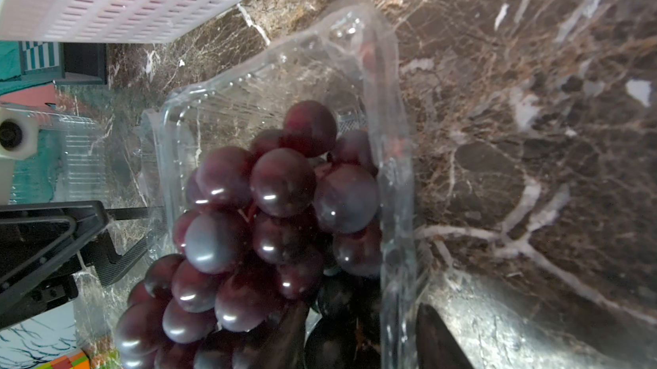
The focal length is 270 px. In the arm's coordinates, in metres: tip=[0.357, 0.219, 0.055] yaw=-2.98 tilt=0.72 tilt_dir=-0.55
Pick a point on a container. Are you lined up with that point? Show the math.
Container: at (230, 116)
Where the gripper would land if lowered vertically: (406, 275)
Error right in the picture ≈ -0.139 m
Error up in the picture ≈ 0.082 m
Picture right, in the arm's axes = (cos(yaw), sin(yaw)) = (cos(-2.98), sin(-2.98)) = (-0.987, -0.161)
Picture up, in the arm's axes = (-sin(yaw), cos(yaw)) = (0.161, -0.987)
Move = error right * picture right + error up * picture up = -0.139 * (-0.987, -0.161) + 0.082 * (0.161, -0.987) = (0.150, -0.059) m
New position = tip + move = (0.357, 0.219) + (0.150, -0.059) = (0.507, 0.160) m
Distance to move = sqrt(0.150^2 + (-0.059)^2) = 0.161 m
Lined up (within 0.02 m)? 0.161 >= 0.02, so no
